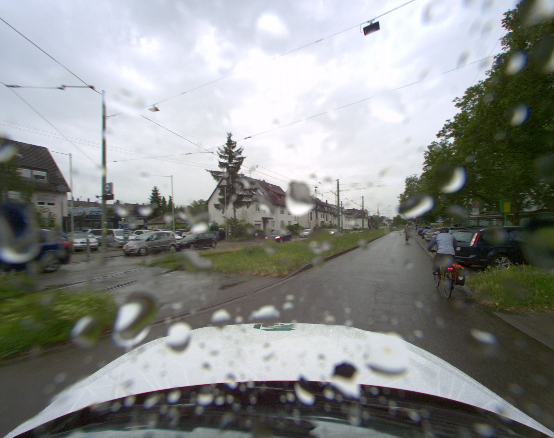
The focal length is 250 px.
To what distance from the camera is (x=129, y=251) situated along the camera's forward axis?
1597 centimetres

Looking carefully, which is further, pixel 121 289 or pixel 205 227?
pixel 205 227

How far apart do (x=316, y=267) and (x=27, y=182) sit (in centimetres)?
3668

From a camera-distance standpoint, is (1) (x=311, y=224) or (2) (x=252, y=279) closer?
(2) (x=252, y=279)

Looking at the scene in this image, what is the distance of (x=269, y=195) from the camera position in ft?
169

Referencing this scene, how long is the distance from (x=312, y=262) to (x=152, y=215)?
5967cm

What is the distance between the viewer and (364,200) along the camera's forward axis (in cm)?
4606

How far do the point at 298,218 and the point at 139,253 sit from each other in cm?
5527

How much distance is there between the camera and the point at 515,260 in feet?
27.9

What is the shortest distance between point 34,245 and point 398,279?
12.6 metres

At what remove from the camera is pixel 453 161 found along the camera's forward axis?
26018 mm

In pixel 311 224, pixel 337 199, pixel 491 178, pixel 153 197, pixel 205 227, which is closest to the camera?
pixel 337 199

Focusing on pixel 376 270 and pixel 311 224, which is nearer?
pixel 376 270

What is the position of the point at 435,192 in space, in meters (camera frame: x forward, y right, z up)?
(35.90, 22.11, 3.59)

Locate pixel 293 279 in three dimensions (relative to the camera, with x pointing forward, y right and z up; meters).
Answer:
(7.25, 0.46, -1.74)

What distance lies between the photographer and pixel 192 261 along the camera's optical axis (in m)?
11.0

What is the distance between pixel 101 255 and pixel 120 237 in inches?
205

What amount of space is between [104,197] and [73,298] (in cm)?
1705

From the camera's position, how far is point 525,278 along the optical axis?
6434 millimetres

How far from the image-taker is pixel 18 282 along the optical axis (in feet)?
20.6

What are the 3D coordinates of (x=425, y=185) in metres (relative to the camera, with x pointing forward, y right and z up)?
(38.27, 22.14, 4.92)

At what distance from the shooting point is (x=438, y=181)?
32.5 metres

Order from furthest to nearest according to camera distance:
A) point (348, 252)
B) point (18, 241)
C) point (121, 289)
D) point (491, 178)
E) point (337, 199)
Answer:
point (491, 178)
point (337, 199)
point (348, 252)
point (18, 241)
point (121, 289)
